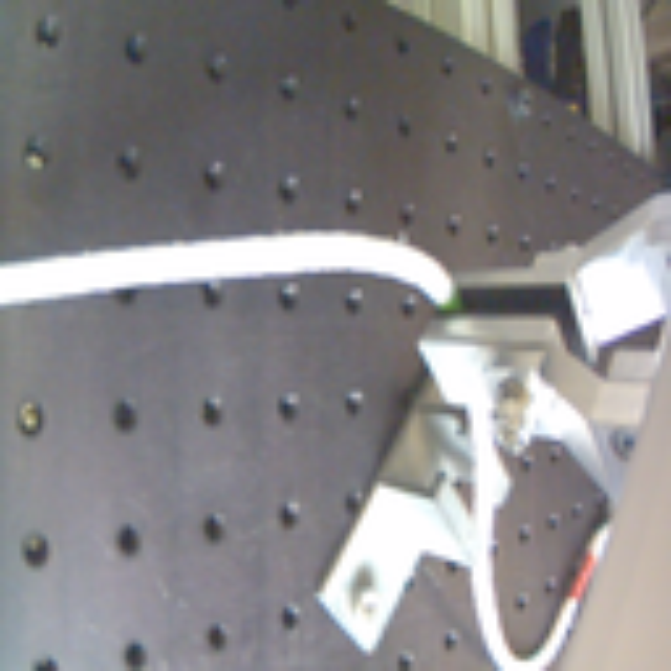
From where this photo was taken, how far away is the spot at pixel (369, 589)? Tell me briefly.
About 17.2 centimetres from the camera.
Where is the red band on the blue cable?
The cable with the red band is white, not blue, and the band is near its end at the lower right.
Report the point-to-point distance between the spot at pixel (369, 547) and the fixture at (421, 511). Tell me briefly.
Approximately 2.0 centimetres.
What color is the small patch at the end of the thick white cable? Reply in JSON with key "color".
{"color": "green"}
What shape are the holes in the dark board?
The holes are round.
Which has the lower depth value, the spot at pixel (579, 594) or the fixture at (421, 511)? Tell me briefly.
The closer one is the fixture at (421, 511).
